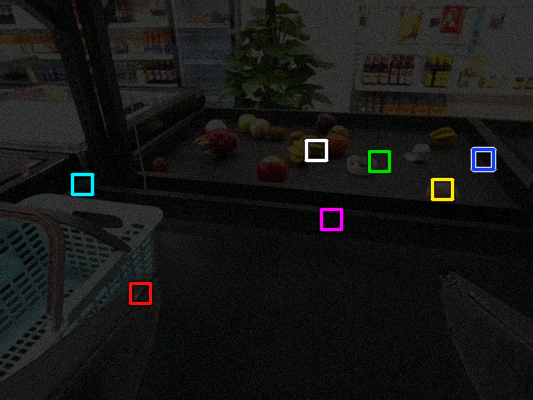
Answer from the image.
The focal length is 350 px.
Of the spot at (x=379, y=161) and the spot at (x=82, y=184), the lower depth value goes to the spot at (x=82, y=184).
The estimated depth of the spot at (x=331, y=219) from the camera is 0.78 m.
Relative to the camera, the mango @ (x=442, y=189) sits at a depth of 0.88 m.
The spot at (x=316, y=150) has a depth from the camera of 1.20 m.
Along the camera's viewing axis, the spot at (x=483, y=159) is 1.10 m out.
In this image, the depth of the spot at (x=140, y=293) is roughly 0.09 m.
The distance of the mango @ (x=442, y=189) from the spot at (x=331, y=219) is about 0.33 m.
